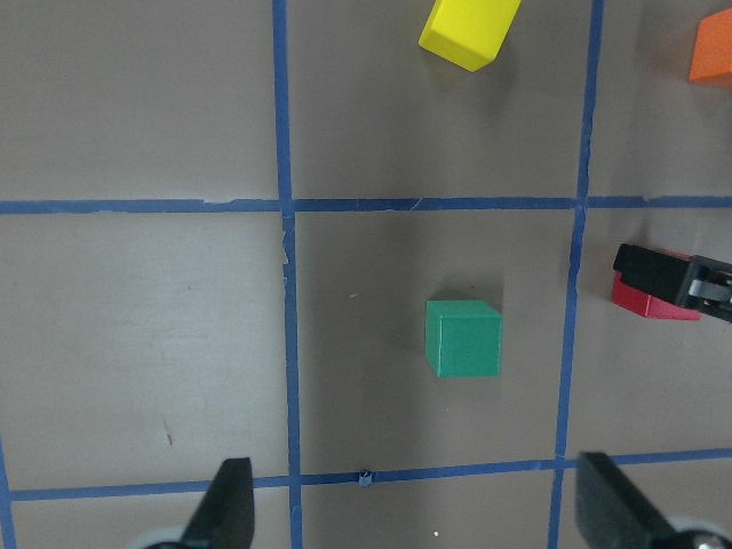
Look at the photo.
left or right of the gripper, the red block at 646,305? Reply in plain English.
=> The red block at 646,305 is positioned to the gripper's right.
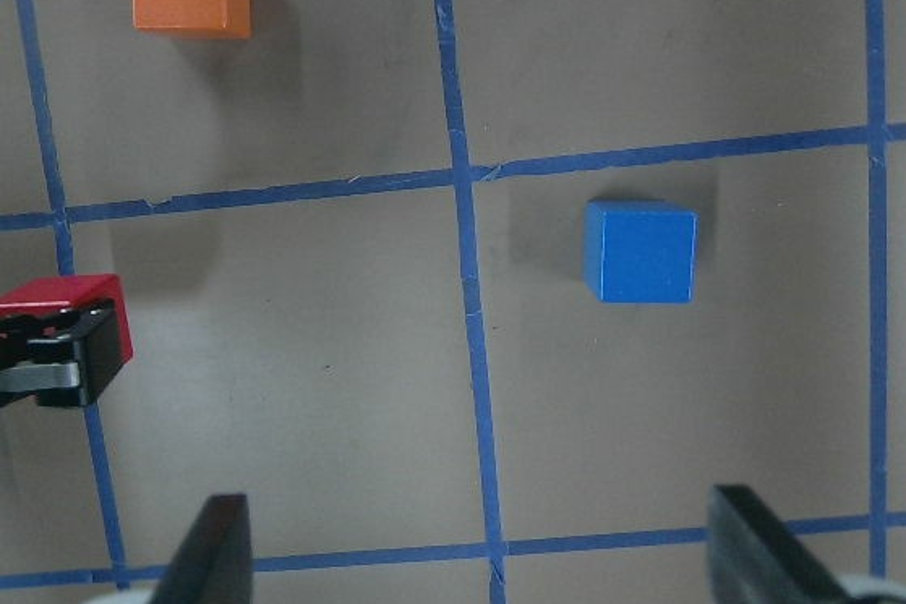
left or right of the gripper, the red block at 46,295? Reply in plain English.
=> The red block at 46,295 is positioned to the gripper's left.
